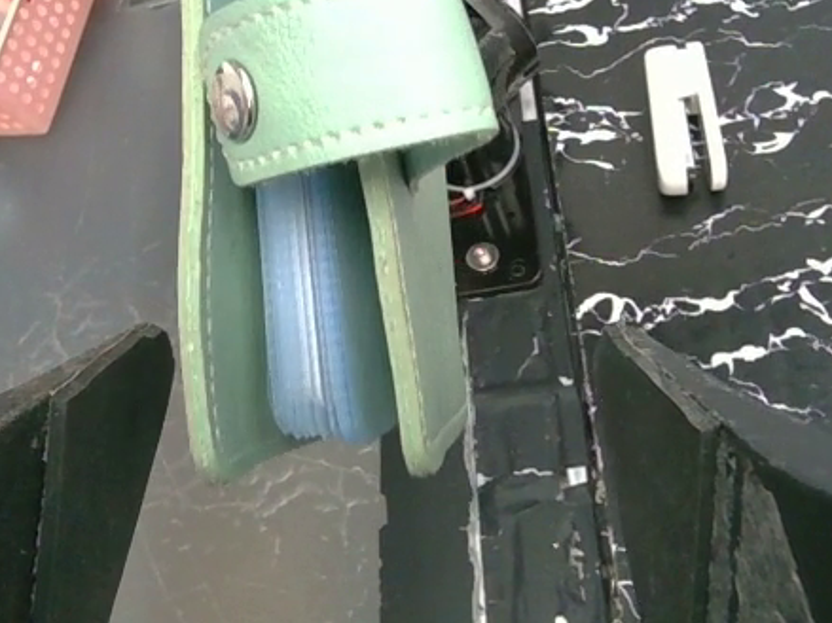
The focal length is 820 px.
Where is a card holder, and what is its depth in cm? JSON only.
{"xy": [334, 76], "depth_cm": 9.4}
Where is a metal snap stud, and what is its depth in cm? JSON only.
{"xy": [234, 112], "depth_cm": 10.1}
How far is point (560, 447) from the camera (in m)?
0.46
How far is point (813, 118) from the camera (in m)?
0.51
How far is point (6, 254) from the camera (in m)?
0.64
